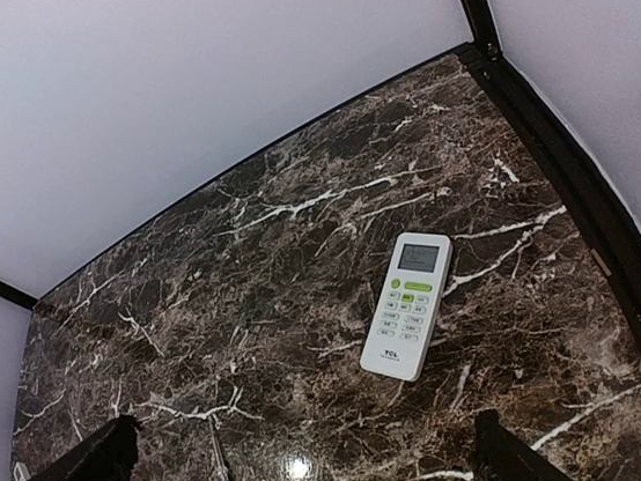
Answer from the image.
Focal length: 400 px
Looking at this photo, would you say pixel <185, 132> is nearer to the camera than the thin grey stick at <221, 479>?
No
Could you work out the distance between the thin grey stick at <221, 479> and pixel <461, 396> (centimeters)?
26.6 centimeters
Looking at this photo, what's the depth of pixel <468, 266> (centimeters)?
35.2 centimeters
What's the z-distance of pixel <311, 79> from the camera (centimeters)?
54.7 centimeters
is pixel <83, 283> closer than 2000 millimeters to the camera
Yes
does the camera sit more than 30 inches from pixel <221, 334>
No
